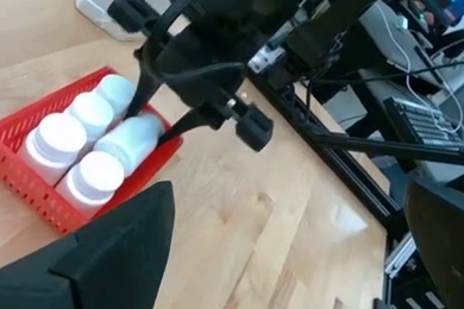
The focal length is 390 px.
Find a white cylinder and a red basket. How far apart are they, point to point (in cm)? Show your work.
White cylinder: at (56, 139), depth ≈ 29.5 cm
Red basket: at (8, 130), depth ≈ 29.3 cm
Difference in the image plane ≈ 3.7 cm
Depth difference = 29.5 - 29.3 = 0.2 cm
Total distance = √(difference in the image plane² + depth difference²) = √(3.7² + 0.2²) = 3.7 cm
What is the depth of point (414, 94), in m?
1.157
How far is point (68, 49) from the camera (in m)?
0.457
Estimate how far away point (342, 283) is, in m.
0.557
